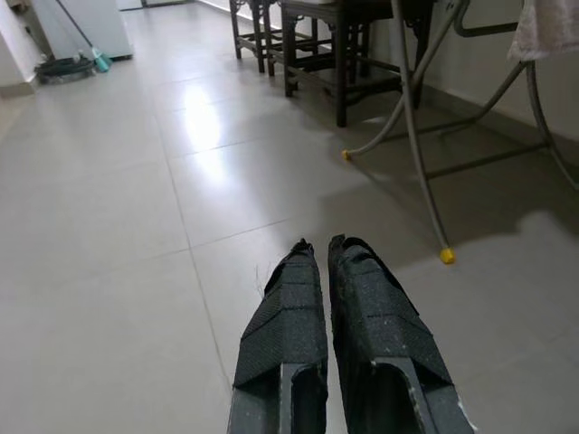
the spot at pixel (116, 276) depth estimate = 89.4cm
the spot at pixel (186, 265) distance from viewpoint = 91.2cm
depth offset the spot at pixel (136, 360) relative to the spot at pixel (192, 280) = -16.5cm
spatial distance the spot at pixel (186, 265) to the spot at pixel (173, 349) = 23.6cm
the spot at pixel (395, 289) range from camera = 7.5cm
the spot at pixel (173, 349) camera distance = 72.2cm
